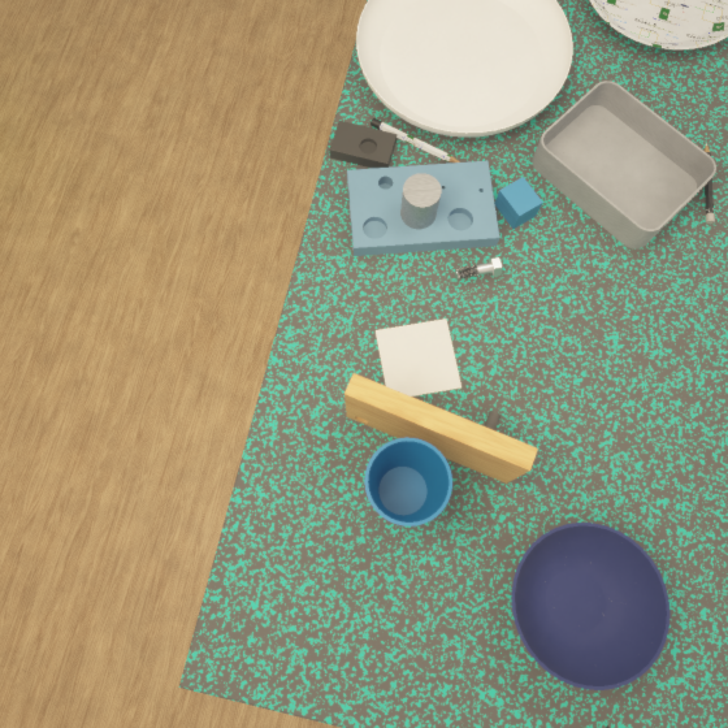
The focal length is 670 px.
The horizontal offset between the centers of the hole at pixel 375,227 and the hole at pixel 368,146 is 104 millimeters.
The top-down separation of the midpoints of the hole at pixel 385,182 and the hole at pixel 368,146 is 52 millimeters.
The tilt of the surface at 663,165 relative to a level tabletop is 1°.
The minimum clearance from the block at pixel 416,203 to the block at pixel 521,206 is 5 millimeters.
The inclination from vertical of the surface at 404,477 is 90°.
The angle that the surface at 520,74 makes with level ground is 0°.
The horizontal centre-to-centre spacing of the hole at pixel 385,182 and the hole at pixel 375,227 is 56 millimeters.
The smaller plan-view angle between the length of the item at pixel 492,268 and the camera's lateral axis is 12°.
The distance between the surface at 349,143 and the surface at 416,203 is 136 millimeters.
